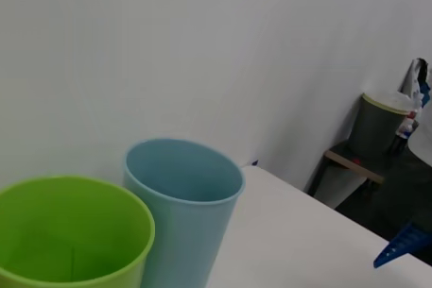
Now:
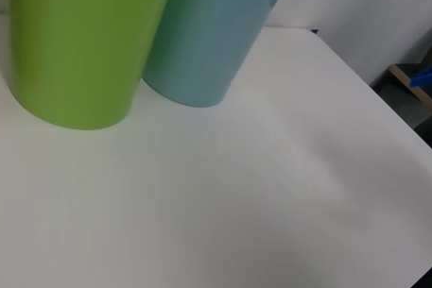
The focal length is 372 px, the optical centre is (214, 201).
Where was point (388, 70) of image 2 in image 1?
[324, 156]
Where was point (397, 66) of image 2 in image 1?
[331, 151]
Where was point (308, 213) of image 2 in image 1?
out of view
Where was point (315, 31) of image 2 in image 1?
[256, 163]
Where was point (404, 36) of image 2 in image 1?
[328, 129]
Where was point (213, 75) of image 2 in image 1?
[191, 287]
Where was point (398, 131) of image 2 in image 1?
[361, 242]
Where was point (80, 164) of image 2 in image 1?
out of view
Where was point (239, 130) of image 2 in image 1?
out of view
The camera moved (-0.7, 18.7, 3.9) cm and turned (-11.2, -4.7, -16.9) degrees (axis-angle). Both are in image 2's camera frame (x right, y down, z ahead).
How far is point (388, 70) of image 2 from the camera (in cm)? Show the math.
In image 1: (324, 156)
Lens distortion: small
Corrected for the turn = (324, 156) rotated by (11.2, 4.7, 16.9) degrees = (382, 120)
Parallax in y = 120 - 70 = 50 px
Pixels from centre = 120 - 201 = -81 px
Depth = (focal length * move down - pixels from centre * move ahead) / parallax = (372 * 18.7 - (-81) * 3.9) / 50 = (6956.4 - (-315.9)) / 50 = 7272.3 / 50 = 145.4 cm
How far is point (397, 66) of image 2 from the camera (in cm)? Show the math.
In image 1: (331, 151)
Lens distortion: small
Corrected for the turn = (331, 151) rotated by (11.2, 4.7, 16.9) degrees = (392, 117)
Parallax in y = 117 - 66 = 51 px
Pixels from centre = 117 - 201 = -84 px
Depth = (focal length * move down - pixels from centre * move ahead) / parallax = (372 * 18.7 - (-84) * 3.9) / 51 = (6956.4 - (-327.6)) / 51 = 7284 / 51 = 142.8 cm
